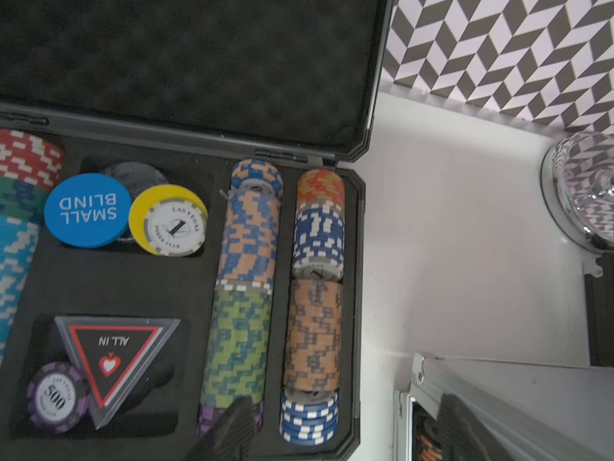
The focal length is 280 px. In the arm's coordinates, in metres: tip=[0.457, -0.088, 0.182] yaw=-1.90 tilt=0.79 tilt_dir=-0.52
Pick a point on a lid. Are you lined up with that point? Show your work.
Lid: at (245, 60)
Going straight down, the gripper lands at: (291, 360)
Error right in the picture ≈ -0.041 m
Error up in the picture ≈ 0.203 m
Picture right, in the arm's axes = (cos(yaw), sin(yaw)) = (cos(-1.90), sin(-1.90)) = (-0.323, -0.946)
Picture up, in the arm's axes = (-sin(yaw), cos(yaw)) = (0.946, -0.323)
Move = error right × picture right + error up × picture up = -0.041 × (-0.323, -0.946) + 0.203 × (0.946, -0.323) = (0.205, -0.027) m
Goal = tip + move = (0.457, -0.088) + (0.205, -0.027) = (0.662, -0.115) m
Length of the move = √(0.205² + (-0.027)²) = 0.207 m
Lined up (within 0.02 m)? 0.207 ≥ 0.02, so no
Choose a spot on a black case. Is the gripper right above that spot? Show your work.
Black case: at (184, 76)
Going straight down, the gripper lands at: (291, 360)
Error right in the picture ≈ -0.087 m
Error up in the picture ≈ 0.192 m
Picture right, in the arm's axes = (cos(yaw), sin(yaw)) = (cos(-1.90), sin(-1.90)) = (-0.323, -0.946)
Picture up, in the arm's axes = (-sin(yaw), cos(yaw)) = (0.946, -0.323)
Move = error right × picture right + error up × picture up = -0.087 × (-0.323, -0.946) + 0.192 × (0.946, -0.323) = (0.210, 0.020) m
Goal = tip + move = (0.457, -0.088) + (0.210, 0.020) = (0.667, -0.068) m
Length of the move = √(0.210² + 0.020²) = 0.211 m
Lined up (within 0.02 m)? 0.211 ≥ 0.02, so no
